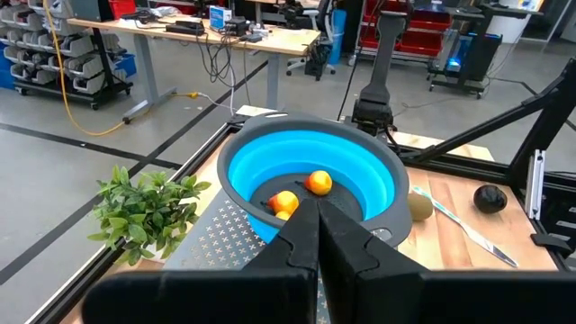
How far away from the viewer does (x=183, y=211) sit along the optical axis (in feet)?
1.406

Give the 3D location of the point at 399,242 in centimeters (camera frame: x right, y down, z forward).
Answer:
(8.6, 6.1, 22.9)

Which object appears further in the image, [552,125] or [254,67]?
[254,67]

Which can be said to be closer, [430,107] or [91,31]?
[91,31]

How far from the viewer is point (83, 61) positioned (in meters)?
2.485

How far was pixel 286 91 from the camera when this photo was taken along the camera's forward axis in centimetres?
327.6

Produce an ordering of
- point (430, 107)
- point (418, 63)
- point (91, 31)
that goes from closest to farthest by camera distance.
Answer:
1. point (91, 31)
2. point (430, 107)
3. point (418, 63)

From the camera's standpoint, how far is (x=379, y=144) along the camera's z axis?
351 millimetres

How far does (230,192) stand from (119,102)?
308.8cm

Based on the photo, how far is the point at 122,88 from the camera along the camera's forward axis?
2.898 meters

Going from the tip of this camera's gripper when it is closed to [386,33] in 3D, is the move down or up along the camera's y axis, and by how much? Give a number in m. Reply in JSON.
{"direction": "up", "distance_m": 0.344}

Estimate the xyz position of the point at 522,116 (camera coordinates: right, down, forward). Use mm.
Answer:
(488, -101, 607)

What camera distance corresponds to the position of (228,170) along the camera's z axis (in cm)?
30.7

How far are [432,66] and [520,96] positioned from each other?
3.789 ft

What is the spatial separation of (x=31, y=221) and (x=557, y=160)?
3.787 metres

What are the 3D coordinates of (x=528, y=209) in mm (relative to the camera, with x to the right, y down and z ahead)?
(511, 96, 618)

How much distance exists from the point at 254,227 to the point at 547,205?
29.47 inches

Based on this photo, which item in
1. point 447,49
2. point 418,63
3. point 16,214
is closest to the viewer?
point 16,214

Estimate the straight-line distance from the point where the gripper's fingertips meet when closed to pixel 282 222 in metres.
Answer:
0.128

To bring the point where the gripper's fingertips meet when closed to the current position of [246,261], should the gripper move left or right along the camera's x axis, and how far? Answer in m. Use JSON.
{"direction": "left", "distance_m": 0.055}

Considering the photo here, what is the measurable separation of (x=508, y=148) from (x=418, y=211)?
2550 millimetres

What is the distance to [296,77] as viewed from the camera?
3653 millimetres

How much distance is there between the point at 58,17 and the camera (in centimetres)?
222.8

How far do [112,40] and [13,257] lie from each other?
83.73 inches

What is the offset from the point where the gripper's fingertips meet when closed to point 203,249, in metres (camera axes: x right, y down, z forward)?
(-0.101, 0.071, 0.196)

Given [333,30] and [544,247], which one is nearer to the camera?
[544,247]

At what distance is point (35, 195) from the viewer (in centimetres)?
173.7
